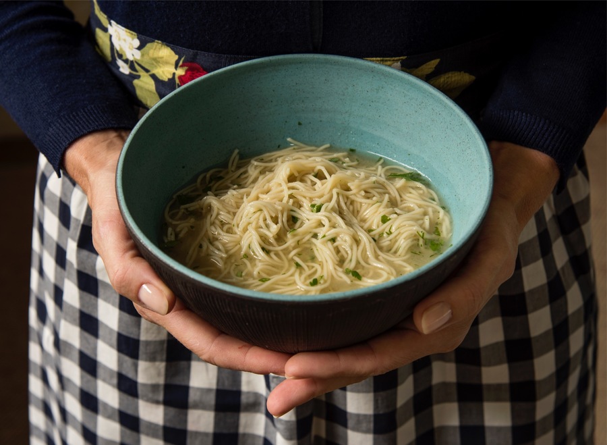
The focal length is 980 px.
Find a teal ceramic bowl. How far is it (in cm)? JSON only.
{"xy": [308, 119], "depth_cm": 53.1}
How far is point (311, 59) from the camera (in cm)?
50.2
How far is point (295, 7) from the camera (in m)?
0.489
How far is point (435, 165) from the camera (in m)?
0.508
